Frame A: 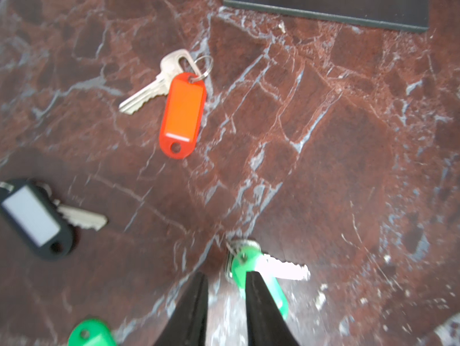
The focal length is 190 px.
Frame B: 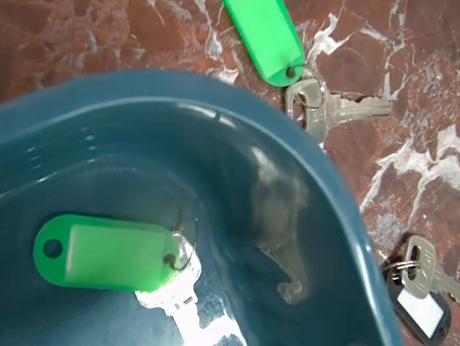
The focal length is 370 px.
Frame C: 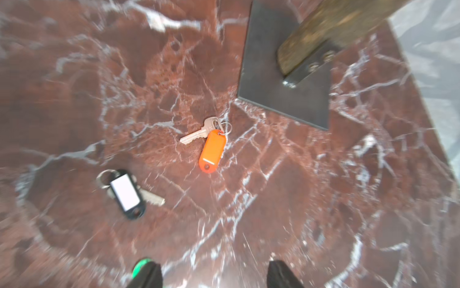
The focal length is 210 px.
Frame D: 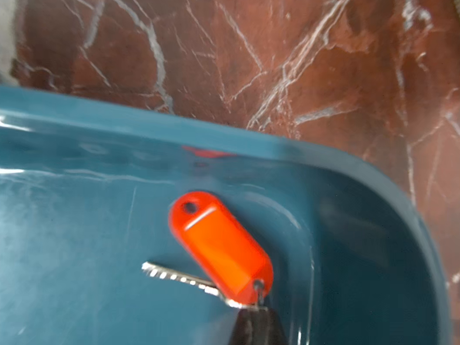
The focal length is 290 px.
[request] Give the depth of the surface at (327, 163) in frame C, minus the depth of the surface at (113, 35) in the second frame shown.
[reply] 6.9 inches
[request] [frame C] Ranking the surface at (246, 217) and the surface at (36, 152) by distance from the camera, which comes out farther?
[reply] the surface at (246, 217)
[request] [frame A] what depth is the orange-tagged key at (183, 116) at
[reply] 4.6 inches
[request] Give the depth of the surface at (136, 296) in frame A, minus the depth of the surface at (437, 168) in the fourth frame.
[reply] -1.8 inches
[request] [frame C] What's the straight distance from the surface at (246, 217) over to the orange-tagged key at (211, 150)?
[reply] 3.2 inches
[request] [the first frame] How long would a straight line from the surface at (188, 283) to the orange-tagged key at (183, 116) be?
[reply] 3.7 inches
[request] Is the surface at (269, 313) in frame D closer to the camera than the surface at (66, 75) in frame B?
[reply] yes
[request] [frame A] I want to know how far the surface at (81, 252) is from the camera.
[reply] 4.4 inches
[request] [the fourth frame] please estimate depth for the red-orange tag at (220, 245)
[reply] 4.7 inches
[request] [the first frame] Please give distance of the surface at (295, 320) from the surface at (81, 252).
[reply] 5.3 inches
